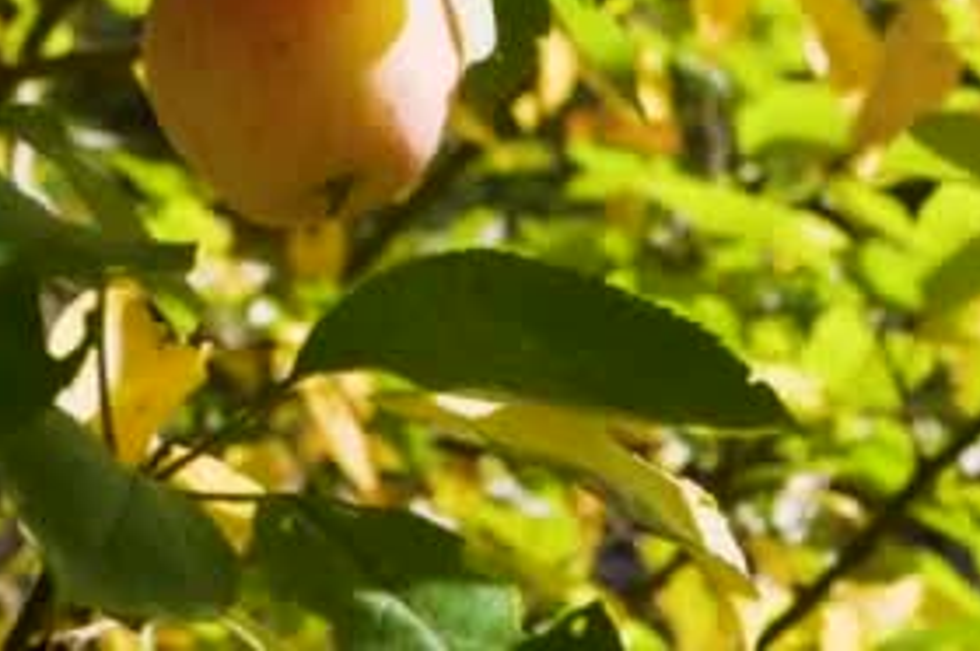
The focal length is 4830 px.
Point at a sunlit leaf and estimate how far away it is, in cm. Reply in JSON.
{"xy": [537, 341], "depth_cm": 90.3}
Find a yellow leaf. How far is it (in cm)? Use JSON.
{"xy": [596, 467], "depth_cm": 96.1}
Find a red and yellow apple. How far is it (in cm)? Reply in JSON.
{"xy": [302, 57], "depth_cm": 101.3}
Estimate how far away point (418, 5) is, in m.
1.035
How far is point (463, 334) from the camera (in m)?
0.909
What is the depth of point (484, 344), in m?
0.906
